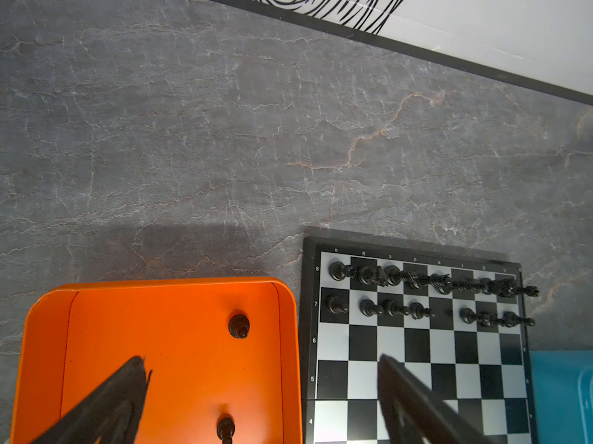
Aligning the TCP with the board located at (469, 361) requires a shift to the right.
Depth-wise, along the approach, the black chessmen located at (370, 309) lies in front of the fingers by twelve centimetres.
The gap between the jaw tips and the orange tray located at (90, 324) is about nineteen centimetres.
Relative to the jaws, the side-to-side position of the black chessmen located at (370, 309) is eleven centimetres right.
